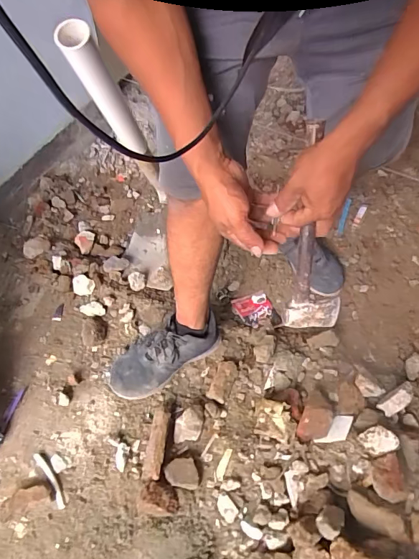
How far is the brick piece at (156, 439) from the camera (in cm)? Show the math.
Opposite edges: (164, 406), (149, 480)
Physical size ~ 14.1 cm
Size in the image = sqrt((164 - 149)**2 + (480 - 406)**2) = 76 px
Focal length ~ 410 px
Depth = focal length * physical size / size in the image = 410 * 14.1 / 76 = 76.1 cm
